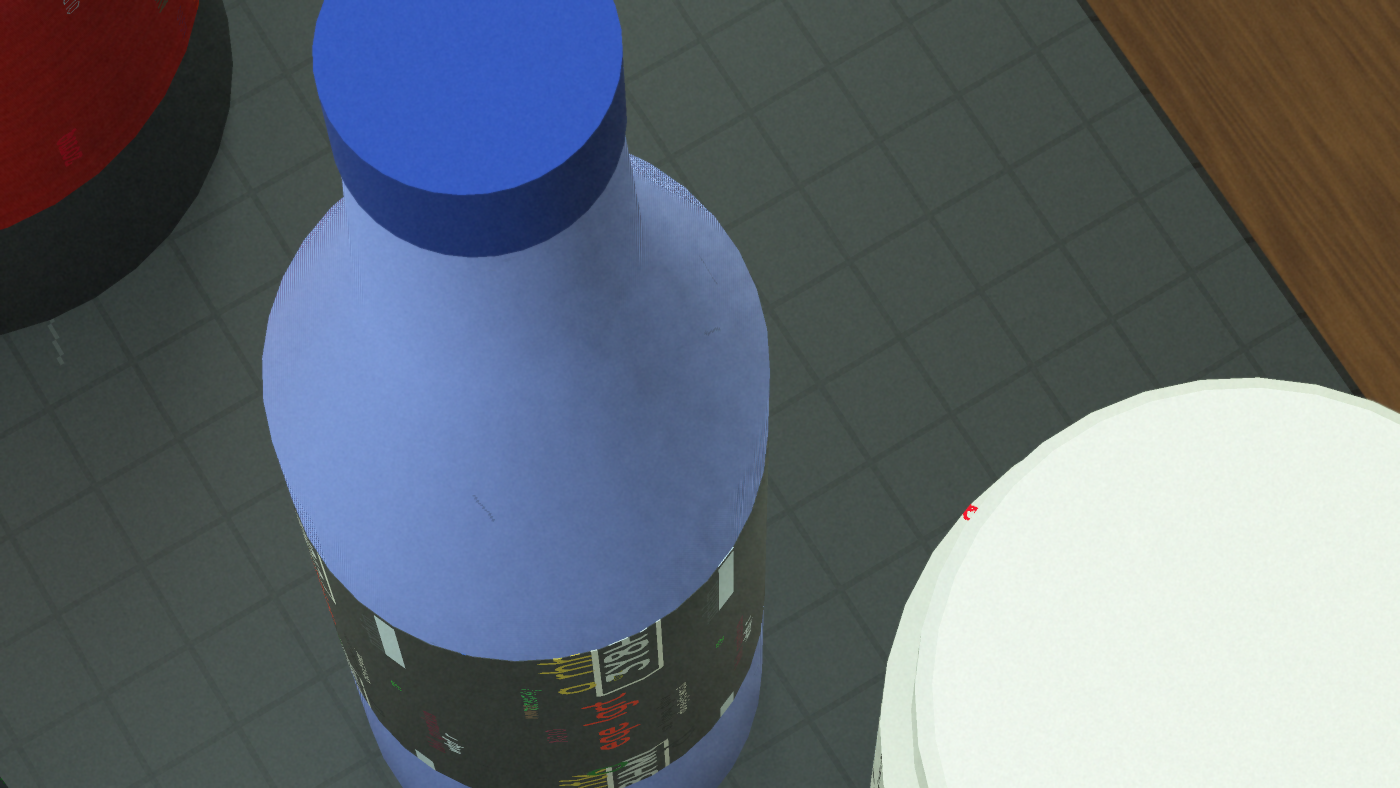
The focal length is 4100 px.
What's the spatial distance between the bottle at x=522, y=410 and point x=444, y=135?
Answer:
Around 59 mm.
depth check: point x=233, y=501 vs the bottle at x=522, y=410, which is farther
Answer:
Point x=233, y=501.
depth check: point x=761, y=176 beyond point x=705, y=464? True or false?
Answer:
True.
depth from camera for point x=359, y=391
Answer:
Around 454 mm.
Is point x=1105, y=119 further back in the scene than point x=1010, y=730? True or false?
Answer:
True.
